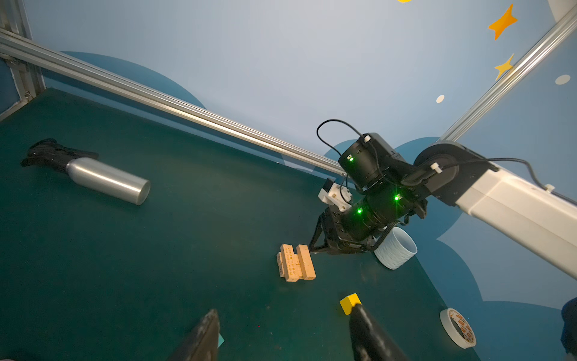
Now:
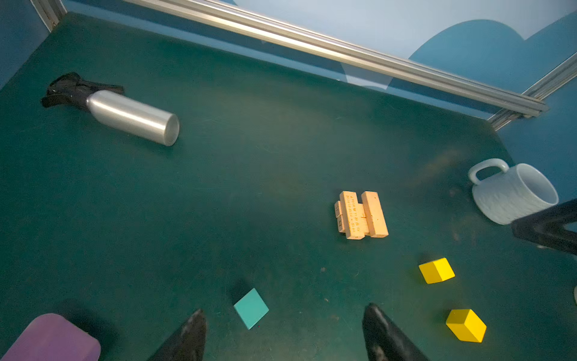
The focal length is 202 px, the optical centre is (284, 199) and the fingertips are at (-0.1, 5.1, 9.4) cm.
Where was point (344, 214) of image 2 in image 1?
[284, 262]
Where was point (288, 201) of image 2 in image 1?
[240, 252]
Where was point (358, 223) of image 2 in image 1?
[294, 268]
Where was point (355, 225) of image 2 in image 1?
[291, 269]
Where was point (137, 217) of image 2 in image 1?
[102, 265]
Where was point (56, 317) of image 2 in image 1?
out of view
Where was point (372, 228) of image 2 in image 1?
[304, 272]
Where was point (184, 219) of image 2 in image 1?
[148, 267]
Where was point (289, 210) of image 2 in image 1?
[240, 260]
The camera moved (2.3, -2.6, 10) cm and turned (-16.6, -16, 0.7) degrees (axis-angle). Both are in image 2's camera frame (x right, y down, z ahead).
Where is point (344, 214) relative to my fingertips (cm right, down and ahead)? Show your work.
Same point in image 1: (284, 262)
Lens distortion: small, but non-square pixels can throw off triangulation
Depth by eye ≈ 32.8 cm
Right of the camera = (x - centre x) * depth / focal length = (344 - 284) * 32.8 / 202 = 9.7 cm
Down from the camera = (y - centre y) * depth / focal length = (214 - 199) * 32.8 / 202 = 2.4 cm
Offset = (right, down, depth) - fingertips = (9.7, 2.4, 32.8) - (-0.1, 5.1, 9.4) = (9.8, -2.7, 23.4) cm
Between the fingers? no
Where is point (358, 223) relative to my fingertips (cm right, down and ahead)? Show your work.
Same point in image 1: (294, 268)
Lens distortion: small, but non-square pixels can throw off triangulation
Depth by eye ≈ 32.5 cm
Right of the camera ≈ 12.0 cm
Down from the camera ≈ 3.6 cm
Offset = (right, down, depth) - fingertips = (12.0, 3.6, 32.5) - (-0.1, 5.1, 9.4) = (12.1, -1.5, 23.1) cm
Between the fingers? no
